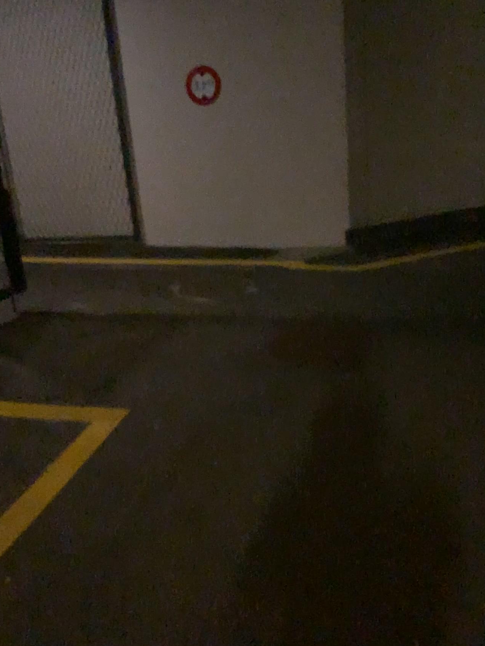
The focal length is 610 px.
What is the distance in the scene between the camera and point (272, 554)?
219cm

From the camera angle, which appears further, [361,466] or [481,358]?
[481,358]

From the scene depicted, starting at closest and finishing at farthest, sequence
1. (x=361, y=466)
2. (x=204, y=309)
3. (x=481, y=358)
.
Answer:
1. (x=361, y=466)
2. (x=481, y=358)
3. (x=204, y=309)

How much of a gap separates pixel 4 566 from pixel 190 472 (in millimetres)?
820

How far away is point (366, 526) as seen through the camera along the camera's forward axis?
2.30 meters

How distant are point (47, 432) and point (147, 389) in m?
0.63

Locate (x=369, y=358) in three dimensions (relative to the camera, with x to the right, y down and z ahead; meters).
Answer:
(0.79, 0.22, 3.81)

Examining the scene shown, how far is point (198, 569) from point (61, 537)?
58 centimetres

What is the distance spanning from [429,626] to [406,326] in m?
2.67

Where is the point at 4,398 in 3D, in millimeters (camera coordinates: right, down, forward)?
(-1383, 438, 3593)

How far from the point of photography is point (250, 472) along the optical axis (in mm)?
2696

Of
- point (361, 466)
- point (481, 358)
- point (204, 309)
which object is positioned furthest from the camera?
point (204, 309)

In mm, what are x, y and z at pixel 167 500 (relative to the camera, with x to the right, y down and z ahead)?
(-309, 731, 2548)

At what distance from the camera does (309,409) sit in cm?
322

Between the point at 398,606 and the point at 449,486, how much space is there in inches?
27.7

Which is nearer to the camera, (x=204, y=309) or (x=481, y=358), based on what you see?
(x=481, y=358)

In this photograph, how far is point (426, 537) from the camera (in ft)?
7.27

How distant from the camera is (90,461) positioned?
2.89 m

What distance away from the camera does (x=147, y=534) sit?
7.71 feet

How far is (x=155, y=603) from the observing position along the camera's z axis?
2.01 metres

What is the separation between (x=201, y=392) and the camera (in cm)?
349

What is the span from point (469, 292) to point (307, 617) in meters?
3.56
